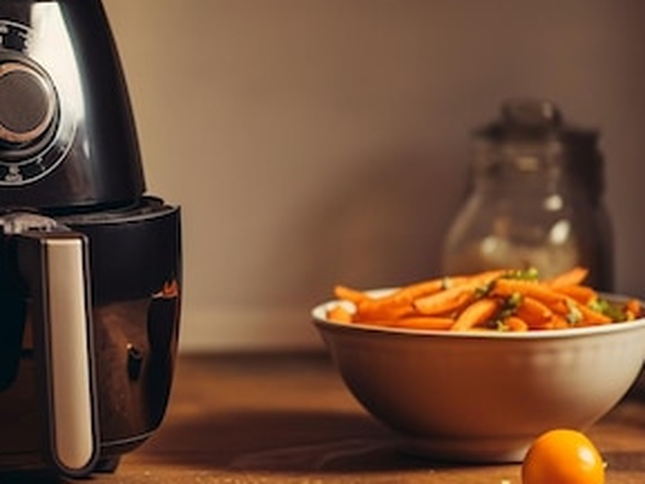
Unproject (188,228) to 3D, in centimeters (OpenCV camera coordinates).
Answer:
(-12, -1, 183)

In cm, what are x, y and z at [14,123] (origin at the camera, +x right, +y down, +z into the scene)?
(-17, -7, 116)

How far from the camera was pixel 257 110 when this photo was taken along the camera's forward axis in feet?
5.98

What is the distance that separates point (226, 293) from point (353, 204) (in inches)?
5.4

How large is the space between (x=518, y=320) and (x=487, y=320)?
23mm

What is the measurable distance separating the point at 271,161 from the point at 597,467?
2.26 ft

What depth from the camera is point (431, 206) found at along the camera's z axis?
1.85 meters

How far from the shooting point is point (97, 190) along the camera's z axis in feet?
3.95

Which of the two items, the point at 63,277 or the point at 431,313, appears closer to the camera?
the point at 63,277

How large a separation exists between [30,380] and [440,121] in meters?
0.75

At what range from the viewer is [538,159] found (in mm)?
1757

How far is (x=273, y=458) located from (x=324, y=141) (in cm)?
52

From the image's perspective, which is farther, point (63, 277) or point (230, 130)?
point (230, 130)

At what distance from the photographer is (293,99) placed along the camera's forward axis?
1.83 meters

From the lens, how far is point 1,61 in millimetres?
1171

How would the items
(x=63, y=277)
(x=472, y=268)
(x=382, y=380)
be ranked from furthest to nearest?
(x=472, y=268) → (x=382, y=380) → (x=63, y=277)

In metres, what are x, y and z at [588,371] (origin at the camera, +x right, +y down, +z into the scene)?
(0.17, 0.08, 1.32)

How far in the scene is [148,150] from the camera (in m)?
1.81

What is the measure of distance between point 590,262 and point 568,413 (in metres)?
0.42

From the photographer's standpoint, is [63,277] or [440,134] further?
[440,134]

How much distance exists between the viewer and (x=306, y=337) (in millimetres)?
1843

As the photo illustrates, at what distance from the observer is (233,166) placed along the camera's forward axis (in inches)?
71.9

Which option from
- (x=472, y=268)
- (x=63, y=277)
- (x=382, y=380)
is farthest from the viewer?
(x=472, y=268)
